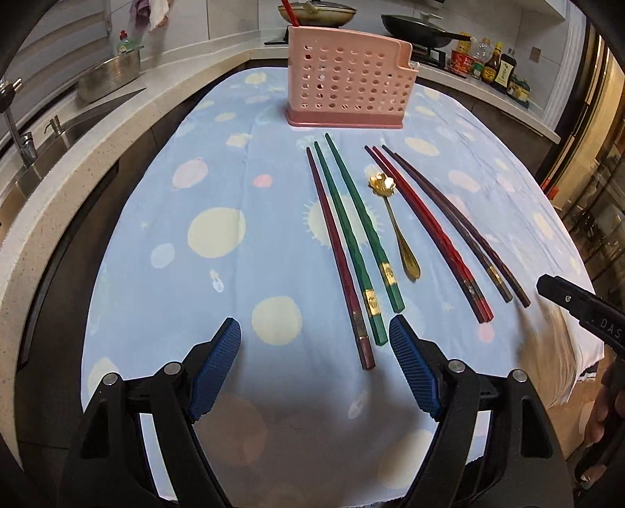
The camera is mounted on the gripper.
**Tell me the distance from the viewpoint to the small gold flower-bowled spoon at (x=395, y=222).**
Its depth is about 21 centimetres.

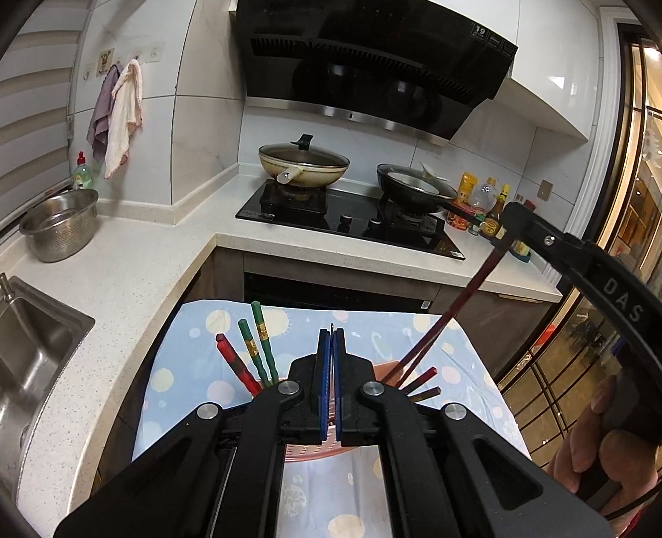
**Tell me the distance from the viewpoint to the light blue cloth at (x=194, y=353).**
Its depth is about 40 centimetres.

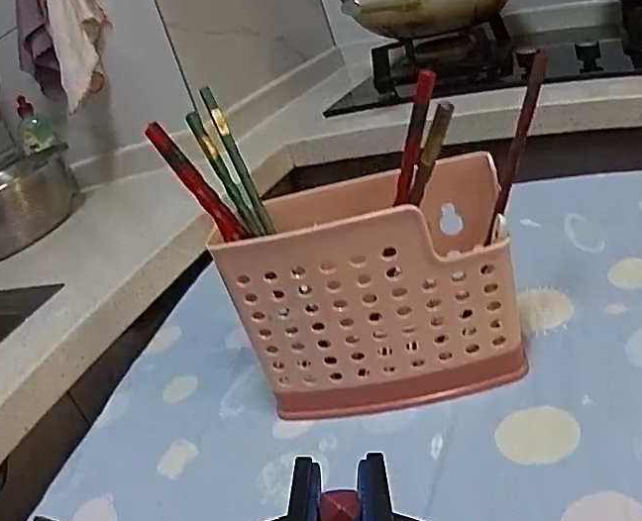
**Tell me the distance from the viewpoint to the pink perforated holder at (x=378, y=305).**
Its depth is about 39 centimetres.

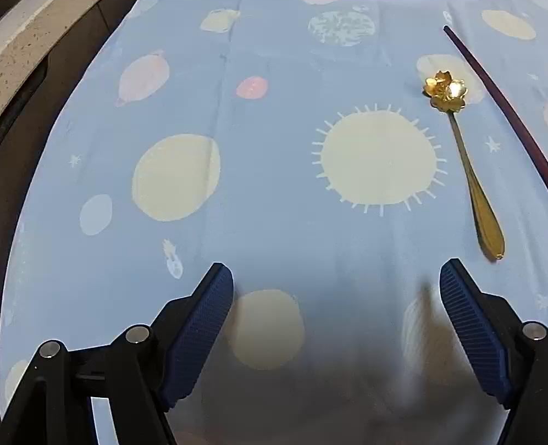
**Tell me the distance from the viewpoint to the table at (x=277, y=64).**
Its depth is about 21 centimetres.

